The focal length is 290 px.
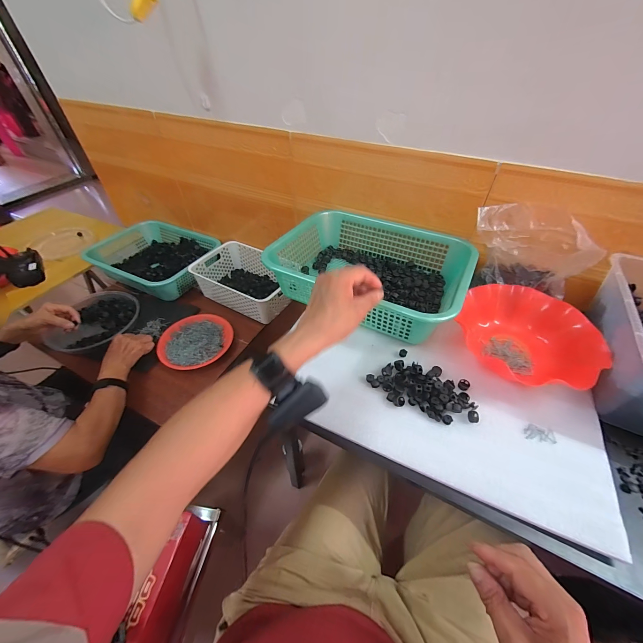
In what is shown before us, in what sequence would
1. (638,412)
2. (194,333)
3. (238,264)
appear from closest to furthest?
(638,412) → (194,333) → (238,264)

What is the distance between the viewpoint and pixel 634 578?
32.3cm

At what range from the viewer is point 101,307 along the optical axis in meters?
0.897

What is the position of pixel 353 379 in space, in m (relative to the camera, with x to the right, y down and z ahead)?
(0.053, 0.095, 0.474)

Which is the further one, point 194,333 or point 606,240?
point 194,333

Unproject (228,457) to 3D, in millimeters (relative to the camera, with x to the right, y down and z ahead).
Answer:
(-103, 152, 322)

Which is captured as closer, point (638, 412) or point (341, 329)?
point (341, 329)

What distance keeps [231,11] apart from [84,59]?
0.861m

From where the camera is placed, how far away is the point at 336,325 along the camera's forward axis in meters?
0.345

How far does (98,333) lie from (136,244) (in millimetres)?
503

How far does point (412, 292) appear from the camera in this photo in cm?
61.2

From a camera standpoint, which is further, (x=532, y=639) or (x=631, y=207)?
(x=631, y=207)

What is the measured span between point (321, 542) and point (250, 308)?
1.937 feet

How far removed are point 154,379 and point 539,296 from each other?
0.887m

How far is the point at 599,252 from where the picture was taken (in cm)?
45.4

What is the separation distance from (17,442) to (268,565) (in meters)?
0.448

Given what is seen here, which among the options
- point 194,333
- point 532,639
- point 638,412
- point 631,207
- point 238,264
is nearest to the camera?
point 532,639

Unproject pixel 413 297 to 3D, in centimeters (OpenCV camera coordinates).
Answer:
(19.3, -5.0, 60.1)

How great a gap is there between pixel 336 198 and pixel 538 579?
749 mm

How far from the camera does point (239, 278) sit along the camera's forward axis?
1.016 metres

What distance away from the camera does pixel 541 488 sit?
0.375 metres

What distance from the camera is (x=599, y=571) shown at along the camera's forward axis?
0.321 meters

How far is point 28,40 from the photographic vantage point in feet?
3.131
